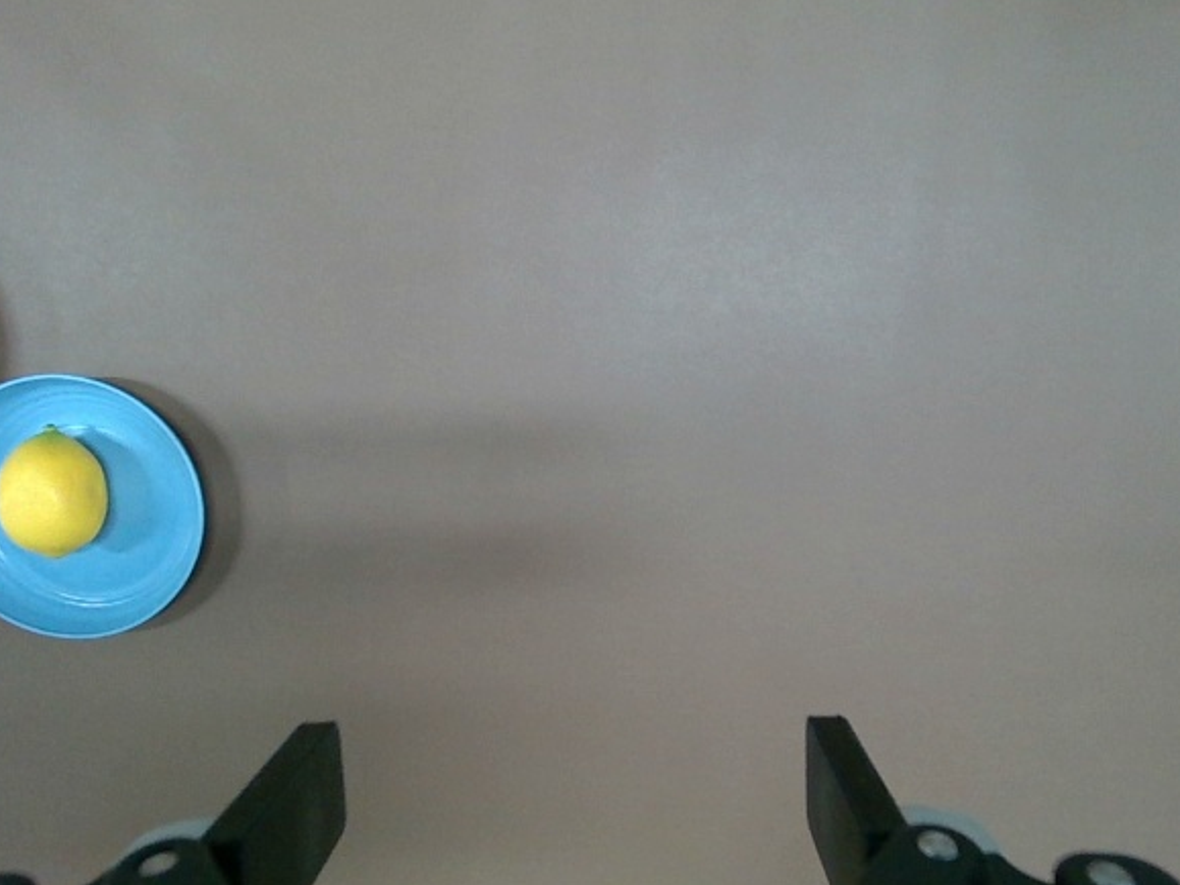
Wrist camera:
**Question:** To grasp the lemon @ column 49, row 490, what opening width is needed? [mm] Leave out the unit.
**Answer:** 77

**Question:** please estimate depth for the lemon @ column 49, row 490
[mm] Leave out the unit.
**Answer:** 534

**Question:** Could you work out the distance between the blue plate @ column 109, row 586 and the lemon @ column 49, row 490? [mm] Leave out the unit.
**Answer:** 101

